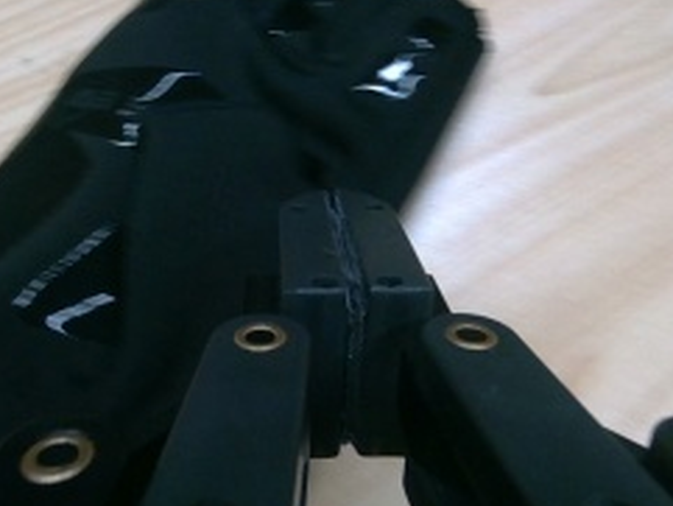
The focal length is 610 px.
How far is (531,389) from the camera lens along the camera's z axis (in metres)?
0.069

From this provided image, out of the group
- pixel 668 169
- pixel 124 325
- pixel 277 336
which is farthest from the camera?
pixel 668 169

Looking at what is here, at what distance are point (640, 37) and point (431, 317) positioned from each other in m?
0.146

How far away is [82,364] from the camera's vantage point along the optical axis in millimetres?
122

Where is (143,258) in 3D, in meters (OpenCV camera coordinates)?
(-0.043, 0.001, 0.131)

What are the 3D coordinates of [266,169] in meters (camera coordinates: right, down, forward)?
(-0.017, -0.020, 0.147)

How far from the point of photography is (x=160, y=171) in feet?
0.465

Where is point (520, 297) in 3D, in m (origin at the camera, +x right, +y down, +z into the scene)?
(0.043, 0.011, 0.147)

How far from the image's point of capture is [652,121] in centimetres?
17.3

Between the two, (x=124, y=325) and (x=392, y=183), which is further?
(x=392, y=183)

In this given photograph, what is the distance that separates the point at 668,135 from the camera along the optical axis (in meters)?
0.171

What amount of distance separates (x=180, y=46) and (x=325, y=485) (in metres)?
0.118

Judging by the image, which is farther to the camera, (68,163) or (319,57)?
(319,57)

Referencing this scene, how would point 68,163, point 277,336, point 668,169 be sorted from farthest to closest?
point 668,169 → point 68,163 → point 277,336

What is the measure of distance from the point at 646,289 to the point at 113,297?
124 millimetres

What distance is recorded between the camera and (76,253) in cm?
13.2

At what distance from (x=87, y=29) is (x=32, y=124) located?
1.46 inches

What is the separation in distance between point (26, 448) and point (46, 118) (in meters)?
0.121

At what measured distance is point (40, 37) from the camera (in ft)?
0.568

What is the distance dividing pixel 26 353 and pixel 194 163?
5.7cm

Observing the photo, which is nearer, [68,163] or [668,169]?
[68,163]

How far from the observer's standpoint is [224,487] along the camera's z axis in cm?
5.4

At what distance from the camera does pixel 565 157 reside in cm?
16.6
